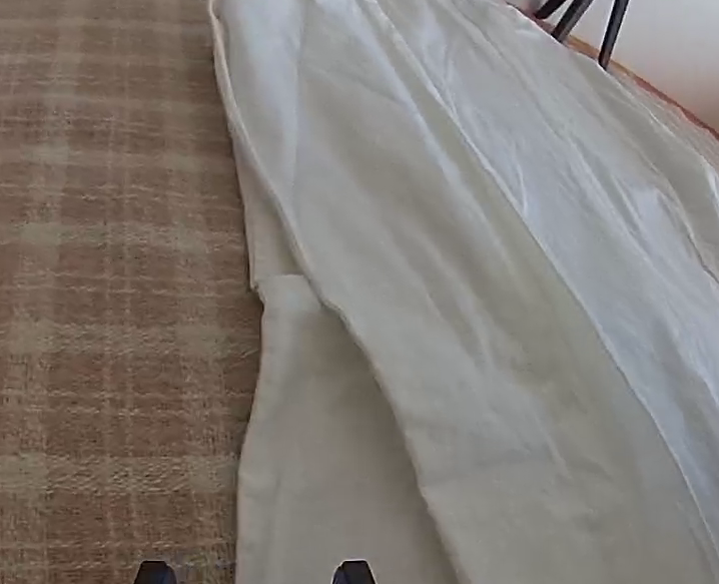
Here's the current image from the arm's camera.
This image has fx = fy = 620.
the point at column 678, row 110 z distance from camera: 717 mm
the point at column 689, row 305 depth from viewpoint: 316 mm
Euclidean distance the point at column 689, row 305 to the point at column 480, row 183: 151 mm
the point at column 99, row 545 camera range: 117 mm
the point at column 676, row 493 z-depth: 205 mm
nearer item, the point at column 2, row 507 vs the point at column 480, row 183: The point at column 2, row 507
